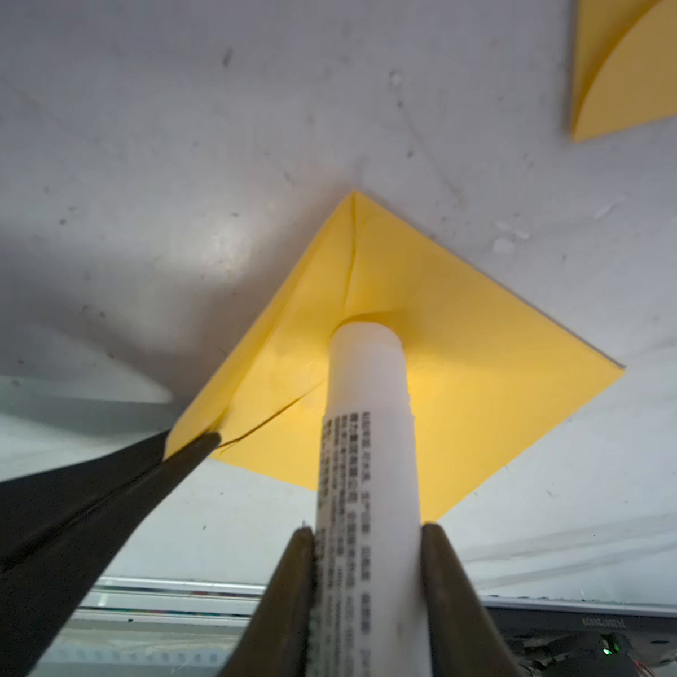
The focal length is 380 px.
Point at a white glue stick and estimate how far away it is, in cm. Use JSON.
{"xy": [369, 607], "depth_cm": 7.0}
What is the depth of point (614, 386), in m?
0.136
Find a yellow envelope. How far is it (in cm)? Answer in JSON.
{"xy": [504, 374], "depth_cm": 13.0}
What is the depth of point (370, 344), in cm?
10.6
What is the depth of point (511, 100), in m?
0.083
